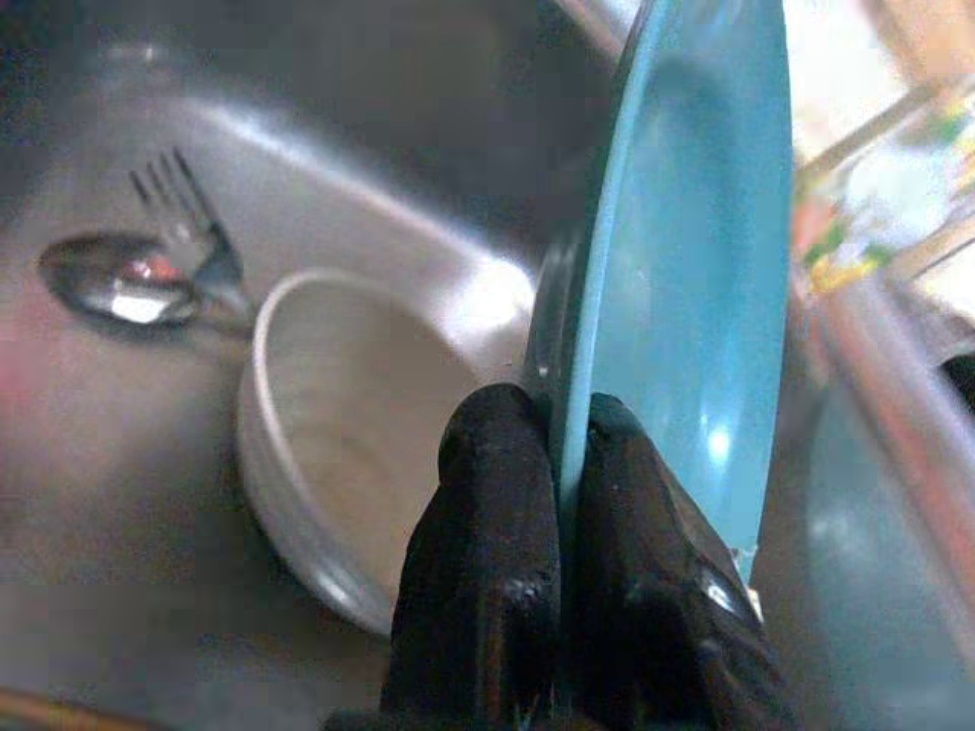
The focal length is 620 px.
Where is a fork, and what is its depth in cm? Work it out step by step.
Position in the image: (171, 194)
Endpoints: (152, 160), (236, 311)
Apparent size = sqrt((236 - 152)^2 + (311 - 160)^2) = 173 px
Actual size: about 6.9 cm
Depth = focal length * actual size / apparent size = 620 * 6.9 / 173 = 24.7 cm
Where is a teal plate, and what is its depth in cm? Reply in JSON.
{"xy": [661, 305], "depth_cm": 18.6}
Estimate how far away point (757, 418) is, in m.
0.23
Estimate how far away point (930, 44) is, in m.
0.42
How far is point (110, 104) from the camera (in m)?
0.23
